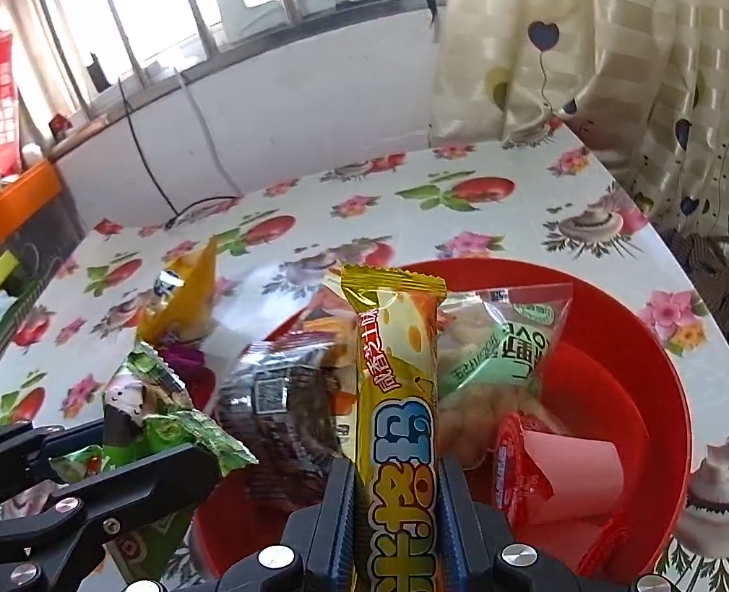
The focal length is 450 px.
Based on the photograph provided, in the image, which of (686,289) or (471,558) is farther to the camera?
(686,289)

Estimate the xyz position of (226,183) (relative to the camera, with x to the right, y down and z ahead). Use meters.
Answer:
(-0.232, -0.193, 0.711)

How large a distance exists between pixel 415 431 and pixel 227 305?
32.2 cm

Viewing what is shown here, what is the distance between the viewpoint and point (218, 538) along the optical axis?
0.527ft

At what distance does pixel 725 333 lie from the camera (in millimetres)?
437

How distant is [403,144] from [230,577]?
0.64 m

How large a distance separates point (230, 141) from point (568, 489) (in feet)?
2.27

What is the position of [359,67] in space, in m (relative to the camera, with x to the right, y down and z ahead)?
(-0.012, -0.330, 0.579)

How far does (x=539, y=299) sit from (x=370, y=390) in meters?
0.12

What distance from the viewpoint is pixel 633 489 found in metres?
0.15

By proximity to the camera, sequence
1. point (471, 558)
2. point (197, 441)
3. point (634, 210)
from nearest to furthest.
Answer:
1. point (471, 558)
2. point (197, 441)
3. point (634, 210)

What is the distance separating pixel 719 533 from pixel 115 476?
0.23 metres

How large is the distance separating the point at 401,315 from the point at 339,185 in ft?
1.48

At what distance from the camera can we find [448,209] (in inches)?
16.81

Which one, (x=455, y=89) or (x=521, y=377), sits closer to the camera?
(x=521, y=377)

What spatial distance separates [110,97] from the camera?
25.51 inches

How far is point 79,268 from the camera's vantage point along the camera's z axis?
0.60m

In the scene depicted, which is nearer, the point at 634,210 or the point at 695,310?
the point at 695,310

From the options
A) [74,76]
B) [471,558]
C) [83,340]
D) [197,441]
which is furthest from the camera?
[74,76]

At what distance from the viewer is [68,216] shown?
0.75 meters

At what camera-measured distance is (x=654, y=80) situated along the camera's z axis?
1.249 feet

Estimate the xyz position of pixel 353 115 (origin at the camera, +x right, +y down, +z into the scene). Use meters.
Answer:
(-0.019, -0.269, 0.621)

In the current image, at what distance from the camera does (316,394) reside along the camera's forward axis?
0.18 m
